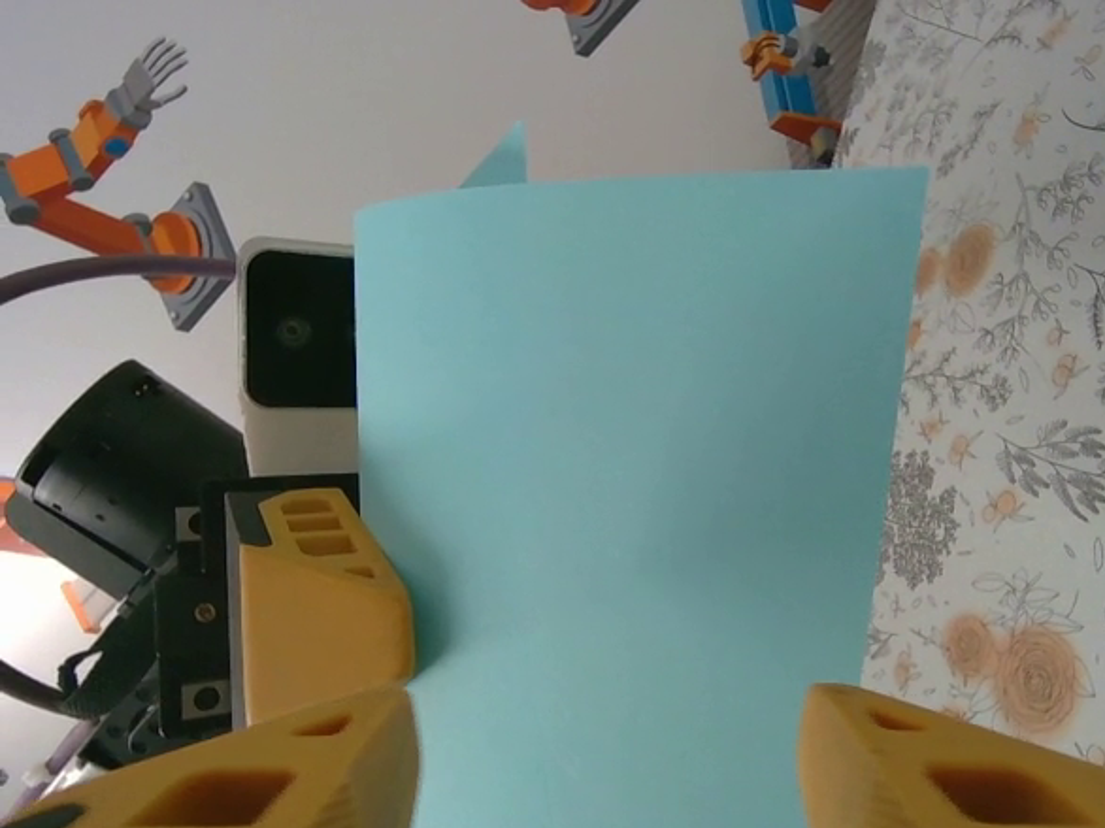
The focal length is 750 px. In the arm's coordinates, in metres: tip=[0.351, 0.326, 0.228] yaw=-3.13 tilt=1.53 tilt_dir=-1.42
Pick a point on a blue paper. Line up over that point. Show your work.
Blue paper: pixel (630, 381)
Where the gripper would land: right of the image
Error right in the image ≈ 0.026 m (as if seen from straight overhead; perspective puts the point's pixel left of the landing spot)
Error up in the image ≈ 0.041 m
Image right, in the arm's axes = (cos(yaw), sin(yaw)) = (cos(-3.13), sin(-3.13)) = (-1.000, -0.012)
Image up, in the arm's axes = (-sin(yaw), cos(yaw)) = (0.012, -1.000)
Move = error right × image right + error up × image up = 0.026 × (-1.000, -0.012) + 0.041 × (0.012, -1.000) = (-0.026, -0.041) m
Target = tip + move = (0.351, 0.326) + (-0.026, -0.041) = (0.325, 0.285) m
Distance to move = √((-0.026)² + (-0.041)²) = 0.049 m
Lined up already (within 0.02 m)? 0.049 ≥ 0.02, so no
